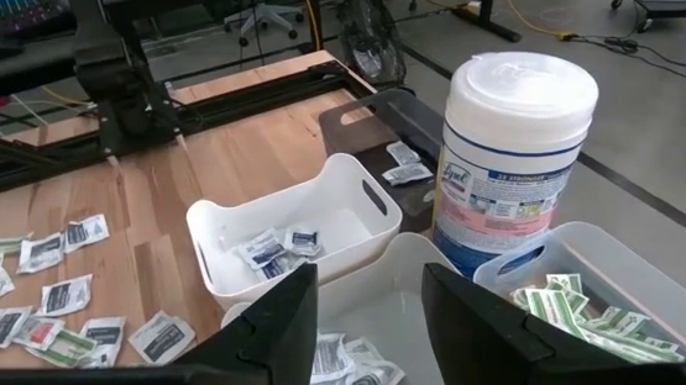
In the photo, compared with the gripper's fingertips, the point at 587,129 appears higher.
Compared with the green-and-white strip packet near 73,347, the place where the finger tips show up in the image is higher.
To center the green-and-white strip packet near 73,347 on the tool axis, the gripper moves 10.8 inches to the left and 8.3 inches down.
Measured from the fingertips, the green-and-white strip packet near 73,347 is 16.3 inches away.
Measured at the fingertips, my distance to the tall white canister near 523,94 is 9.2 inches.
